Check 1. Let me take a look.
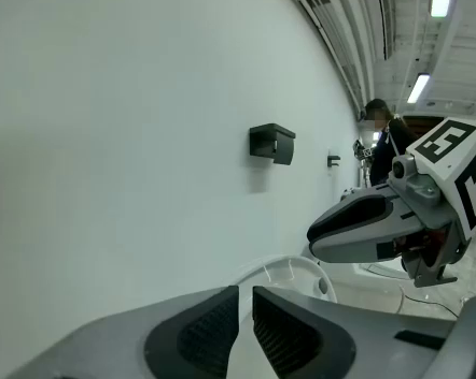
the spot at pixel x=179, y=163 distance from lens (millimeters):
402
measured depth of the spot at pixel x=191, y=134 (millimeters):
421
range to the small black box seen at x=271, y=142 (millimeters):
541
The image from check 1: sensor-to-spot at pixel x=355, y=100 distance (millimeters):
2683
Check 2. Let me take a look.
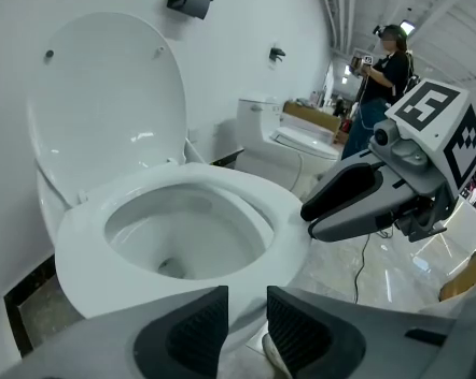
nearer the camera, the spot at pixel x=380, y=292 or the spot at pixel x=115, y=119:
spot at pixel x=115, y=119
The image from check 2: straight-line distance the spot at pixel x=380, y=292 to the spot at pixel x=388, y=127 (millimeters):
1016
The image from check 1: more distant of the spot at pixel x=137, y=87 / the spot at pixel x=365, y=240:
spot at pixel x=137, y=87
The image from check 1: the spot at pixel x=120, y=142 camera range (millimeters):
300
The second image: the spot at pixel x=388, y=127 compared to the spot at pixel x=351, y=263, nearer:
spot at pixel x=388, y=127
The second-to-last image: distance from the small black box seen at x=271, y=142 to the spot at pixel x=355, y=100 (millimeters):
3513
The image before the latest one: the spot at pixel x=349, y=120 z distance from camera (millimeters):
2596
